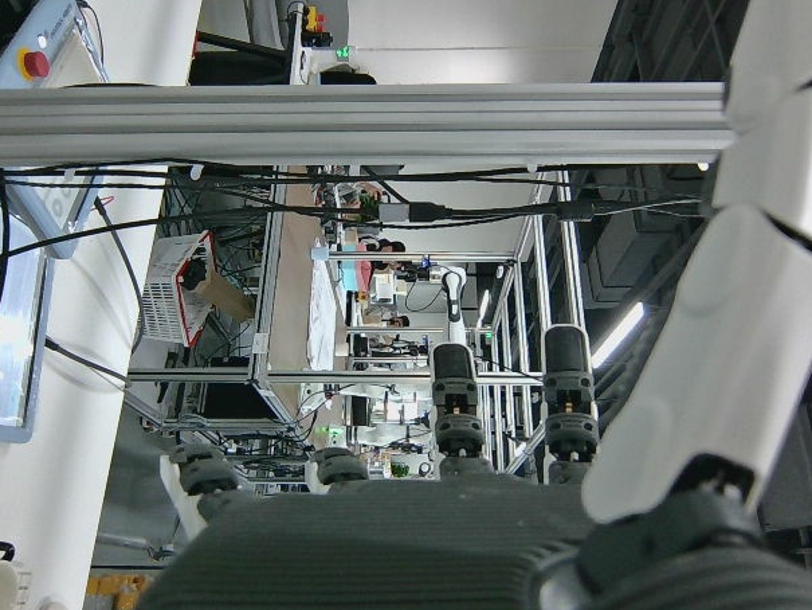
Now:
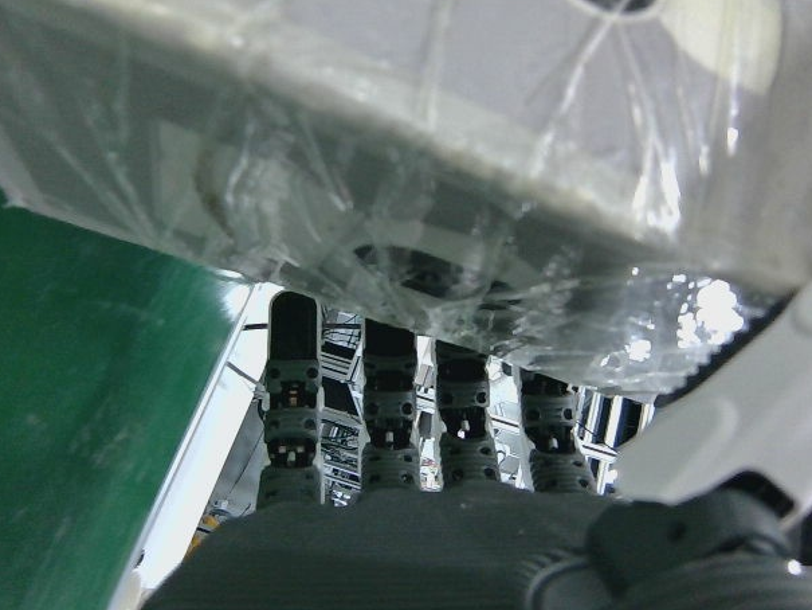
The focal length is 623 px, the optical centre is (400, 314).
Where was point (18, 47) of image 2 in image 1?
out of view
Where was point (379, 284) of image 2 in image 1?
out of view
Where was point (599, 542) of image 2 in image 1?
on the gripper
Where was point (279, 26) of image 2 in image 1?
out of view
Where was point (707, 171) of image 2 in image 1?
out of view
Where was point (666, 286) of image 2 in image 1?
out of view
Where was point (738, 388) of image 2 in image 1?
moved
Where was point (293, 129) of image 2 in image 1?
out of view
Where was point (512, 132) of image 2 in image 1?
out of view
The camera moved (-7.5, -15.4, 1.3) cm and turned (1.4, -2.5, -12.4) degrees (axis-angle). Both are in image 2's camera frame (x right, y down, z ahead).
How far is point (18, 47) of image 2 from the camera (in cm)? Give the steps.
Match in image 1: out of view, so can't triangulate
Depth: about 11.9 cm
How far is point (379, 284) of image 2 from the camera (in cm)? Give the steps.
Match in image 1: out of view, so can't triangulate
Depth: about 17.4 cm
